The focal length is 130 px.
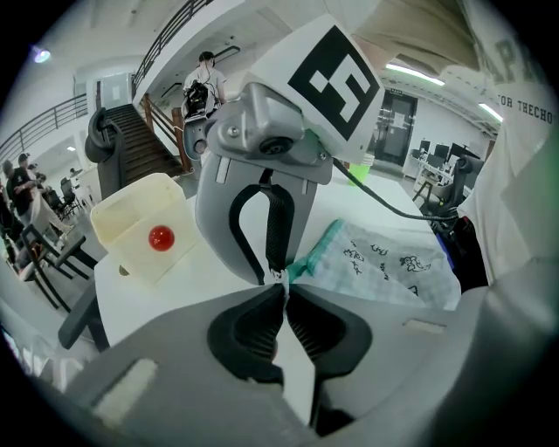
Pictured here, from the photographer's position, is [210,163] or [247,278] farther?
[247,278]

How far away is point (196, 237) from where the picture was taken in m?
0.184

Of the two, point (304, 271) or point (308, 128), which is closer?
point (308, 128)

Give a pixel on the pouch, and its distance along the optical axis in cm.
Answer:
[393, 263], 12.9 cm

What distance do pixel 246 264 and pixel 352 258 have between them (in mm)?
127

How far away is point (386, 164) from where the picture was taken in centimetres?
275.0

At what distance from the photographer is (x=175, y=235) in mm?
147

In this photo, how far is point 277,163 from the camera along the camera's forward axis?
0.101 m

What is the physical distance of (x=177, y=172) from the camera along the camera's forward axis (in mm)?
2123

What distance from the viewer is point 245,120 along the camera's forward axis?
0.072 m

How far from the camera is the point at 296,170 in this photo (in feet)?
0.357

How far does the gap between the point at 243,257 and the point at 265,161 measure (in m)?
0.082

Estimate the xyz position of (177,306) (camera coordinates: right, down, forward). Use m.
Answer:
(-0.117, 0.098, 0.110)

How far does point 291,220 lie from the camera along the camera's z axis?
0.122m

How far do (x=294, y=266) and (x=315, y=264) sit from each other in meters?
0.028

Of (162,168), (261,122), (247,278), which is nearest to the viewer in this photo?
(261,122)

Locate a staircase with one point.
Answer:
(140, 140)

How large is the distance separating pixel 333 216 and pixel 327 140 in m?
0.170

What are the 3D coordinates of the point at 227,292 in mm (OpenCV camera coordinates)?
(-60, 82, 131)
